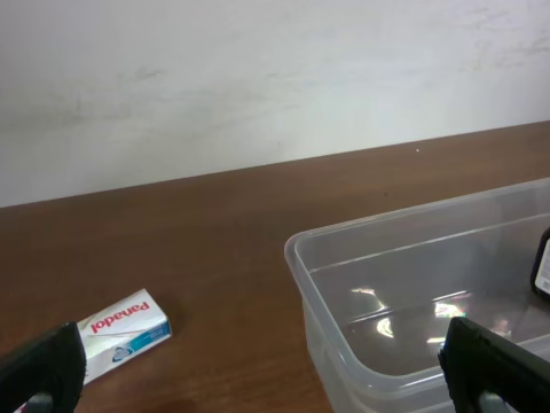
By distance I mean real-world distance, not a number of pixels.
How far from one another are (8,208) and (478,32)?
0.805 meters

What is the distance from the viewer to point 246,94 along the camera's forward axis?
0.575 meters

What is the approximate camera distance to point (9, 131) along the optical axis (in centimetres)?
52.5

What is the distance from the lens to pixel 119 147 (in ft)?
1.865

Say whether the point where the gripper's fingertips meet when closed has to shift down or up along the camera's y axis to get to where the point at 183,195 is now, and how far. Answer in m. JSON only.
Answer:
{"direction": "up", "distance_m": 0.050}

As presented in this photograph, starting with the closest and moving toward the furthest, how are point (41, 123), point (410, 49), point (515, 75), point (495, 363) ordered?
point (495, 363) < point (41, 123) < point (410, 49) < point (515, 75)

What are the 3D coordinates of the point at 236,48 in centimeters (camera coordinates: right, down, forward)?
(-5.6, -23.1, 54.3)

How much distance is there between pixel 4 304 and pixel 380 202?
0.448 m

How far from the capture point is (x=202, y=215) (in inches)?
19.80

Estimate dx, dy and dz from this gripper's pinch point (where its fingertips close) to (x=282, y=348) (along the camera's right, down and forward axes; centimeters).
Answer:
(0.9, 8.1, 20.6)

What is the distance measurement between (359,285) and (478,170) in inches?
14.26

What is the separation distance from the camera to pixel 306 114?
23.96 inches

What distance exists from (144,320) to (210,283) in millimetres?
87

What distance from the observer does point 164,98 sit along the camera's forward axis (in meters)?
0.551

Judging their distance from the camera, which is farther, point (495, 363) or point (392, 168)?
point (392, 168)

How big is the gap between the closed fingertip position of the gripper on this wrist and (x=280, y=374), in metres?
0.207

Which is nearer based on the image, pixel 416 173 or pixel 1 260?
pixel 1 260

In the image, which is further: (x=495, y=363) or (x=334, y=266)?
(x=334, y=266)

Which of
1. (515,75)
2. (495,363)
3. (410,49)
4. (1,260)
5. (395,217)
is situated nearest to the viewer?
(495,363)

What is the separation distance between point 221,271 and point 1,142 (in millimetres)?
402

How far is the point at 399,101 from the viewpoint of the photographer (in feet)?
2.081

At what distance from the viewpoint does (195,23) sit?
1.696 ft

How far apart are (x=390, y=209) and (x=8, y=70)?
0.541 m

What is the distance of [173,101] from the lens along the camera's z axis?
556 mm

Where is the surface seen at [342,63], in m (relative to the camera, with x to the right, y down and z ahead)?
(0.105, -0.224, 0.585)

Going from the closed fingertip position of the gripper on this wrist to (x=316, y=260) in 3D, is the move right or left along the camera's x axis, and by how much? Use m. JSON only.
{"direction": "right", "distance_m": 0.033}

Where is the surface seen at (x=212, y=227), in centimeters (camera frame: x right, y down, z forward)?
(-7.9, 2.7, 47.1)
